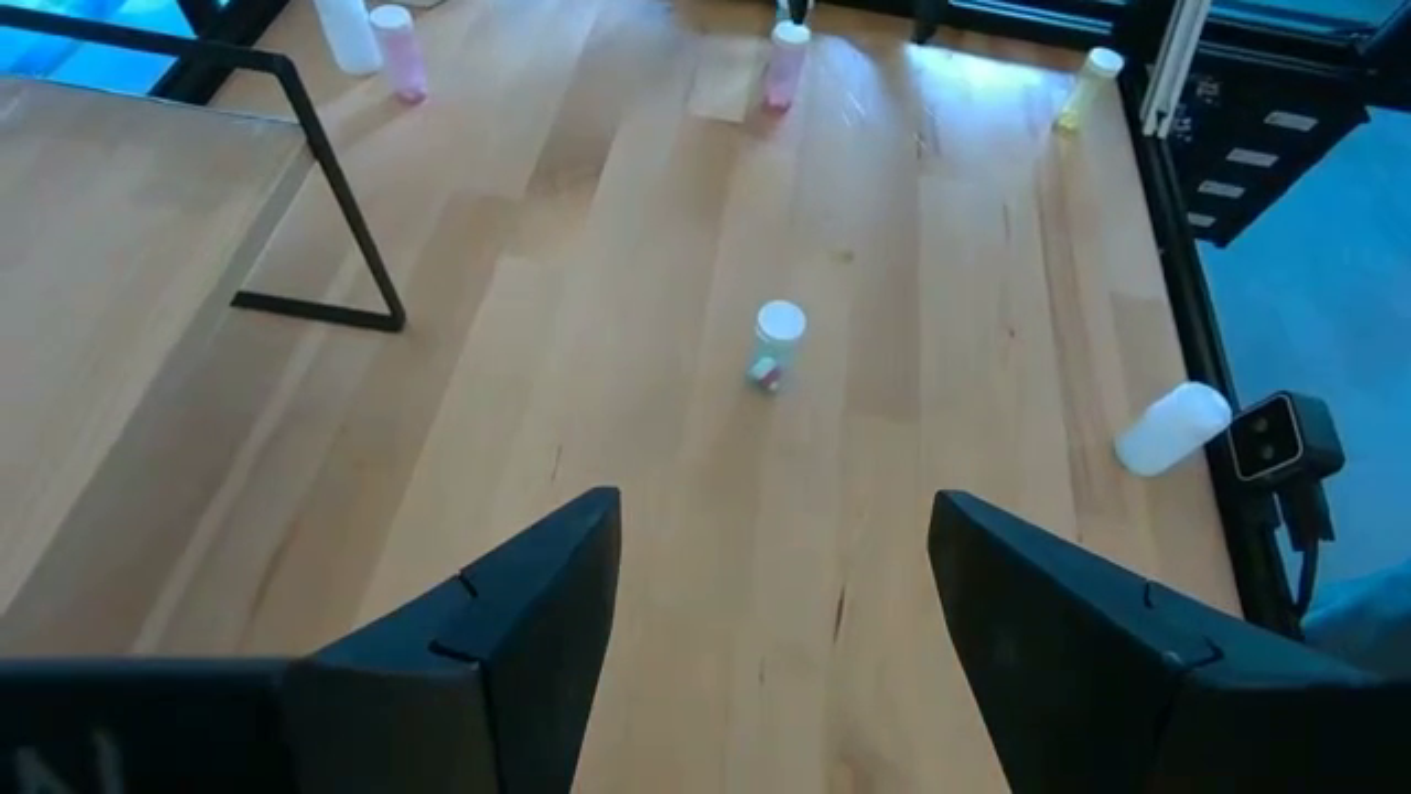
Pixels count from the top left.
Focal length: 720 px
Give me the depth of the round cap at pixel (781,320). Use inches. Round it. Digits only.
16
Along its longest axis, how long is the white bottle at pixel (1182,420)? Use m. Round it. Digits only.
0.06
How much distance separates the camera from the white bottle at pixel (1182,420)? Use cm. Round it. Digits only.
40
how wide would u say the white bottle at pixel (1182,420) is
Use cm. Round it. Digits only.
3
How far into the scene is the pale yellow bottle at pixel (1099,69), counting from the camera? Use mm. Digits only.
565
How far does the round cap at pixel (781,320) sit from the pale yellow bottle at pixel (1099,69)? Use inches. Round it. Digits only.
15
